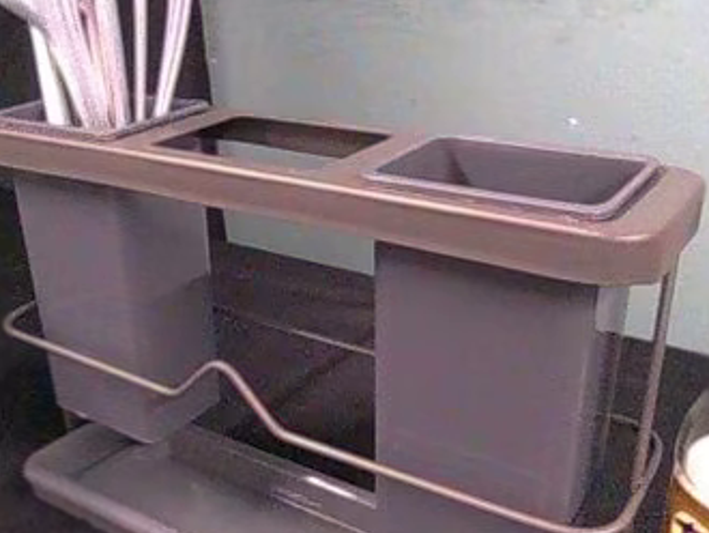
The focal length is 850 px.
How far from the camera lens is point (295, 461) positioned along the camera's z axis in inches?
15.24

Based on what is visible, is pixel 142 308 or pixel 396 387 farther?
pixel 142 308

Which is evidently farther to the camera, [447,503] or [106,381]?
[106,381]

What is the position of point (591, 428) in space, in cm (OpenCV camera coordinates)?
(6.4, 4.4, 23.3)

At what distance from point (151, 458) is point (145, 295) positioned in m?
0.11

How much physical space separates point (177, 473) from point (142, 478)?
1.5 centimetres

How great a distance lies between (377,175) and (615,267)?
0.06m

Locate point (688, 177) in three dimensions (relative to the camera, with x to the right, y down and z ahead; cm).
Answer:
(8.3, -2.2, 22.0)

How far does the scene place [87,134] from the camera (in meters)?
0.26

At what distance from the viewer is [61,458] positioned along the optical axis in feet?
1.14

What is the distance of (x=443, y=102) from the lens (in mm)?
816

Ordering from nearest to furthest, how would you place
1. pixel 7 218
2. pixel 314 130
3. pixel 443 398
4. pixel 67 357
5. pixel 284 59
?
pixel 443 398
pixel 314 130
pixel 67 357
pixel 7 218
pixel 284 59

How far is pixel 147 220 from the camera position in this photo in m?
0.28

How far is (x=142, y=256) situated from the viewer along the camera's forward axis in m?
0.28

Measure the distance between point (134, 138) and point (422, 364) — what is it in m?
0.11

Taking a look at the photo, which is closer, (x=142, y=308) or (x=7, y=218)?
(x=142, y=308)

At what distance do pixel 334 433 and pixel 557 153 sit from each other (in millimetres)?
214

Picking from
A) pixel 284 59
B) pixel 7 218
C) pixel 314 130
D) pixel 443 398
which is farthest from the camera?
pixel 284 59

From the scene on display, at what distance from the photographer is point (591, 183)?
0.763 ft

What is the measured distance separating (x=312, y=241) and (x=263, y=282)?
0.39 m

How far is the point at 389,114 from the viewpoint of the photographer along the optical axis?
85.1cm

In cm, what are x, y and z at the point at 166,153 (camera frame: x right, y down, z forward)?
(-5.5, -3.3, 24.5)

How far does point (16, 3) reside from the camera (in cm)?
26.9
